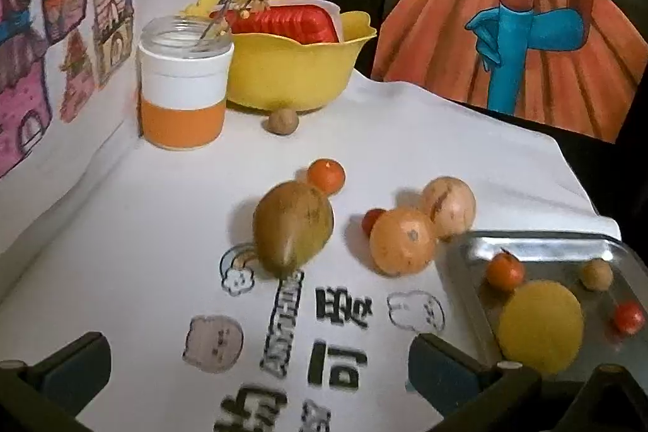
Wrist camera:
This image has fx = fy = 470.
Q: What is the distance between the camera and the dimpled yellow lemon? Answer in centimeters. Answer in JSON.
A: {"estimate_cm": 22.9}
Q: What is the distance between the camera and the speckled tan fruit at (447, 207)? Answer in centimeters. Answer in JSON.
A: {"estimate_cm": 33.6}
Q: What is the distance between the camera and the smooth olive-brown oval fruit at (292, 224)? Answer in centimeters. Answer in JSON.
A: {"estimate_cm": 28.3}
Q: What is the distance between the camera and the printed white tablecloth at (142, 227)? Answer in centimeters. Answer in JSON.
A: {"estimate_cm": 33.0}
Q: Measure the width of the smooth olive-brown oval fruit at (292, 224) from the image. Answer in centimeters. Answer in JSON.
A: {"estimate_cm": 5.9}
